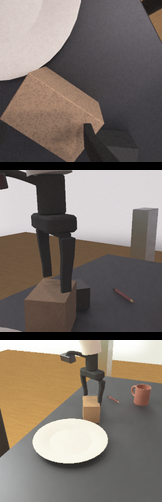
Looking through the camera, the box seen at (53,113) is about 175 millimetres away.
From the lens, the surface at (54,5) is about 217 millimetres away.
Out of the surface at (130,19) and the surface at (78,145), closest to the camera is the surface at (78,145).
